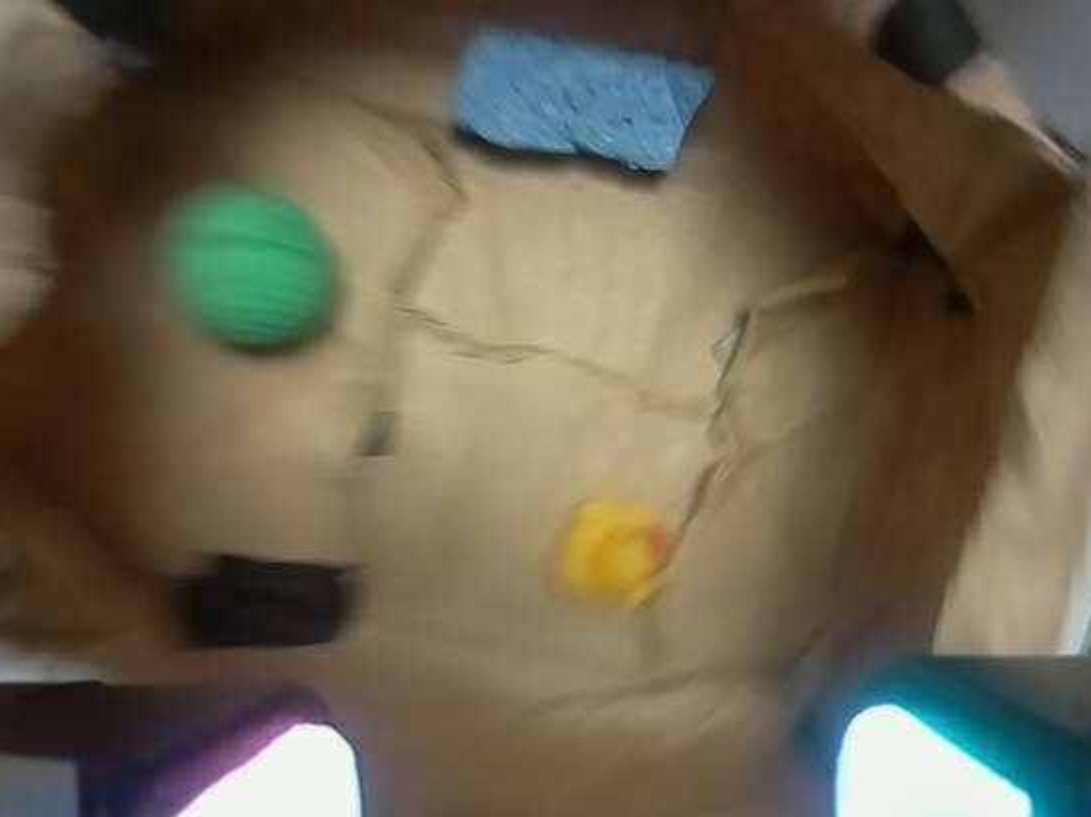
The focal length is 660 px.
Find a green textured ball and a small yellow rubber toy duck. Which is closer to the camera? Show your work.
Green textured ball: at (253, 267), depth ≈ 15.8 cm
Small yellow rubber toy duck: at (611, 551), depth ≈ 21.9 cm
Comparison: 15.8 < 21.9
Closer to the camera: green textured ball
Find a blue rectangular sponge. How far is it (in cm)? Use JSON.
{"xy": [585, 97], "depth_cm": 18.2}
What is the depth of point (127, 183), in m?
0.187
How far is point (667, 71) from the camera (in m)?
0.182
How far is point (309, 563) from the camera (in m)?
0.209
